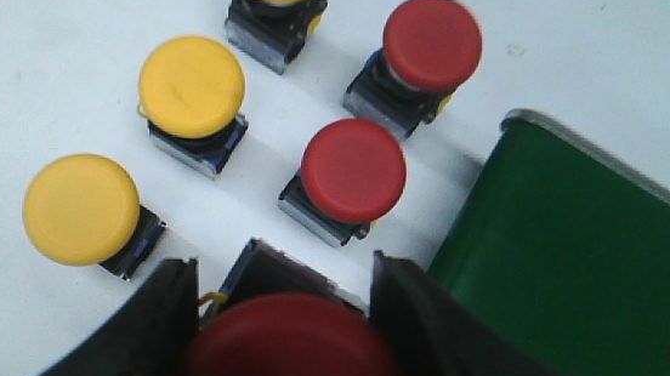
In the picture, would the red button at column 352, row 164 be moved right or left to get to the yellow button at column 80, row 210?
Left
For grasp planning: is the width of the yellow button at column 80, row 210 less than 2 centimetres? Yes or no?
No
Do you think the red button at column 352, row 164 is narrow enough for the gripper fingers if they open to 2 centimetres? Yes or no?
No
